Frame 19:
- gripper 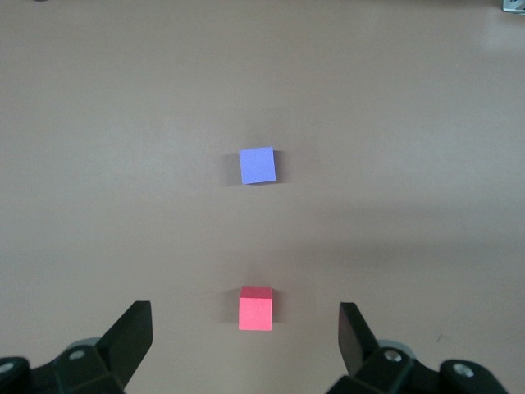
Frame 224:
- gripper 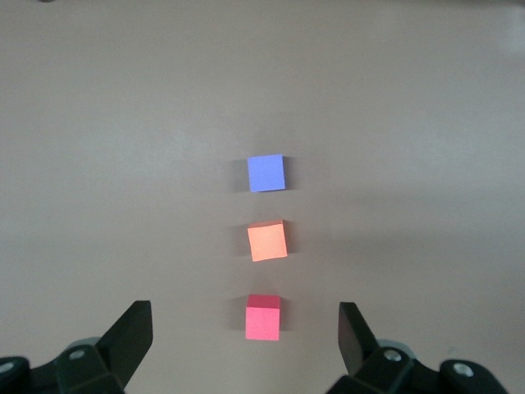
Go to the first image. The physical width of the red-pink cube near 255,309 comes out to 6.2 cm.
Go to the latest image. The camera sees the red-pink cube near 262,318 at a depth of 57.5 cm.
